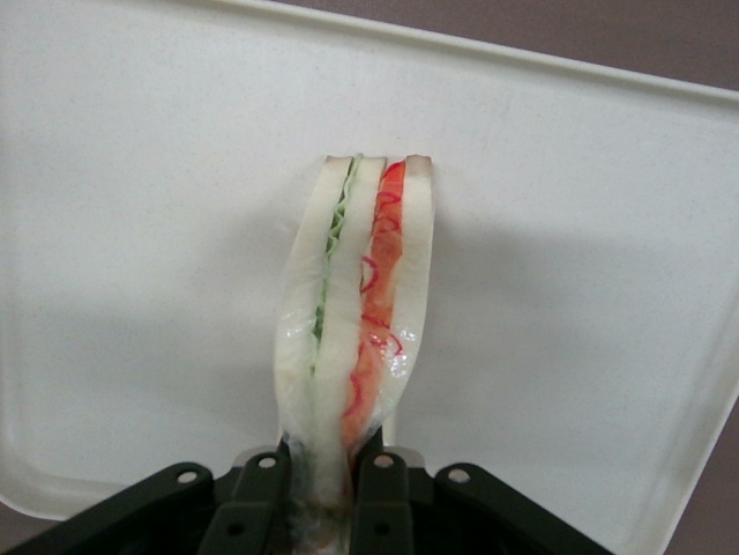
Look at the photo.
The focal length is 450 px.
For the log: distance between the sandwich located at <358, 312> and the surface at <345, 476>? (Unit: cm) 5 cm
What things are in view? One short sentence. A black gripper holds a wrapped sandwich over an off-white tray on a brownish surface.
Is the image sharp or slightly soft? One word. Soft
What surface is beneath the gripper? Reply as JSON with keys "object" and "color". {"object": "tray", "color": "off-white"}
